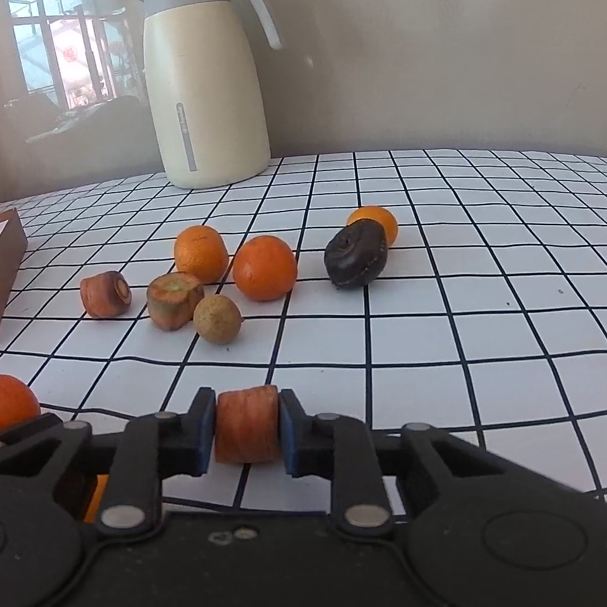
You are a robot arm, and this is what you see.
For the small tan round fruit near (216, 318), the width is 26 millimetres.
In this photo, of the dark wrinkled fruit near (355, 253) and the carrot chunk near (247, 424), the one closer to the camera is the carrot chunk.
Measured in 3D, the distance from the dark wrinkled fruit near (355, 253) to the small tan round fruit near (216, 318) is 87 millimetres.
